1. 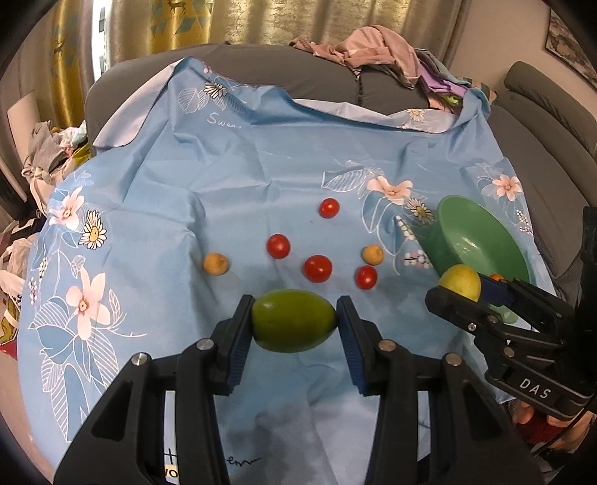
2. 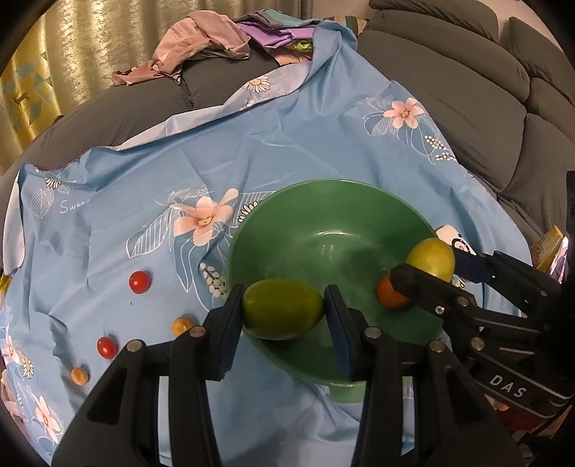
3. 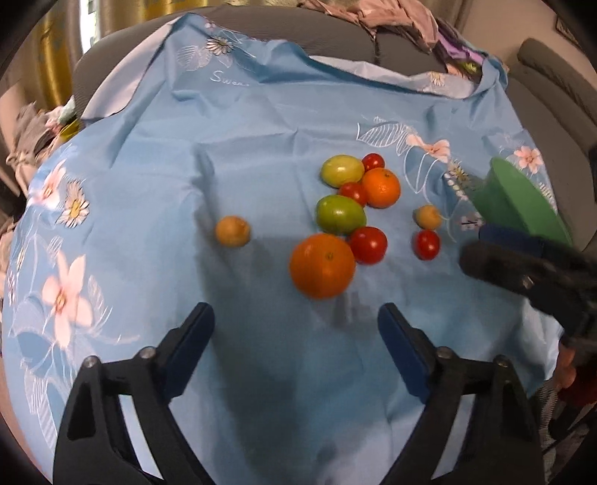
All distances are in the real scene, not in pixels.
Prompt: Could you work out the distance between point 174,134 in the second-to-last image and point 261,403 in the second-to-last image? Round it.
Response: 54 centimeters

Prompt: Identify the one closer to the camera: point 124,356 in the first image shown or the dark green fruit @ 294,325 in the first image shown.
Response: The dark green fruit @ 294,325 in the first image shown

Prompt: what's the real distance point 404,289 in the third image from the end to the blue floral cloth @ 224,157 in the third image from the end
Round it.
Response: 33 centimeters

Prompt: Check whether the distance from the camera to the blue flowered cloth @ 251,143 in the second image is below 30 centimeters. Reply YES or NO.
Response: NO

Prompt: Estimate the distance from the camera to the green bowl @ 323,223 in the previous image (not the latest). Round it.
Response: 27 centimeters

